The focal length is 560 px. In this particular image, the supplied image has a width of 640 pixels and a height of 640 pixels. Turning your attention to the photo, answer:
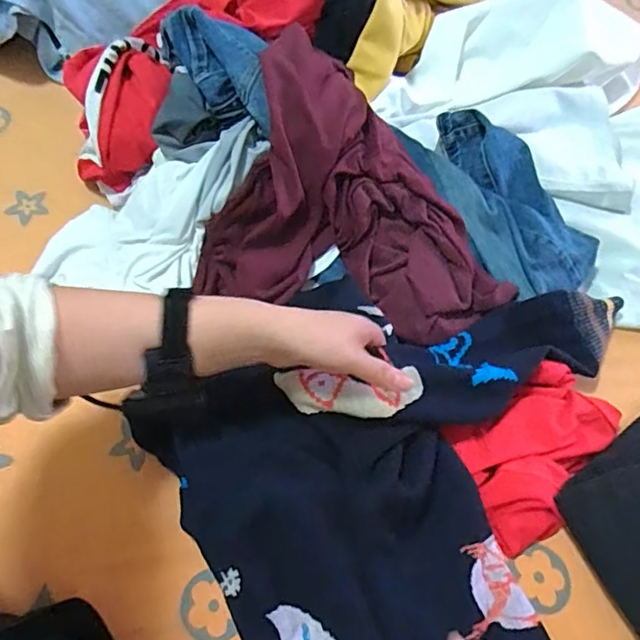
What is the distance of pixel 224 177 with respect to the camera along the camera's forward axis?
0.586 m

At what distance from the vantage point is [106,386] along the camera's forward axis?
1.360 ft

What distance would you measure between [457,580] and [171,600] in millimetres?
245

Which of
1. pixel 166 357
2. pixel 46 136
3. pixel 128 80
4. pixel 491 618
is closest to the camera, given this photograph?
pixel 166 357

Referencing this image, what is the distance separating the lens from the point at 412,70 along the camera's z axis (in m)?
0.813

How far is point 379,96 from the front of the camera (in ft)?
2.433

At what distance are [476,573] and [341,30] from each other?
2.195ft

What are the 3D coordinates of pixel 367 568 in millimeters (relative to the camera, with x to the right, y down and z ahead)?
(40, 210, 471)

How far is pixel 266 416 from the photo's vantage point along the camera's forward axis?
496 mm

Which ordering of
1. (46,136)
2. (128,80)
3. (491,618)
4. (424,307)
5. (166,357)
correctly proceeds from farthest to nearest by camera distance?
(46,136)
(128,80)
(424,307)
(491,618)
(166,357)

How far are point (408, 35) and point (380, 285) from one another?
1.362 ft

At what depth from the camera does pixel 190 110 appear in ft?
1.918

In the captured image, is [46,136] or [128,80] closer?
[128,80]

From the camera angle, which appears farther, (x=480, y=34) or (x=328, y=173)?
(x=480, y=34)

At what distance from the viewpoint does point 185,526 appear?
0.484 m

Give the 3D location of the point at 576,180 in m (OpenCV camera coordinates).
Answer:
(0.324, -0.176, 0.704)

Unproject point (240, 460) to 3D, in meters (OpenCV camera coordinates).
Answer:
(-0.070, 0.122, 0.488)

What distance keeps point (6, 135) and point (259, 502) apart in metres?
0.583

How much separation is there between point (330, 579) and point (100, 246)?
1.383 ft

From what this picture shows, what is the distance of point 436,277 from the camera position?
23.57 inches

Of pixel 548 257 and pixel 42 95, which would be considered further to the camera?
pixel 42 95

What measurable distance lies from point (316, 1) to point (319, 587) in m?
0.694

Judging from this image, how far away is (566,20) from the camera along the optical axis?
74.9 centimetres
